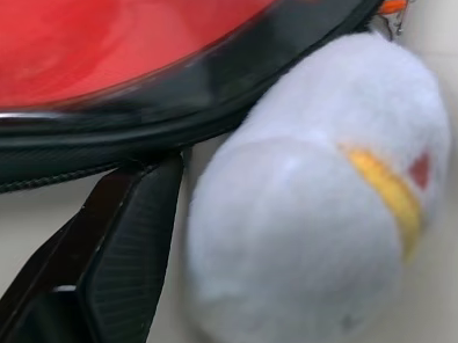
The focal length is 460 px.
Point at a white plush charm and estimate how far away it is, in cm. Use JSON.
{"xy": [313, 205], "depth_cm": 7.4}
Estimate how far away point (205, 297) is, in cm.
7.8
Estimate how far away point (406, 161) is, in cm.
8.6
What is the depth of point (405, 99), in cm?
9.3
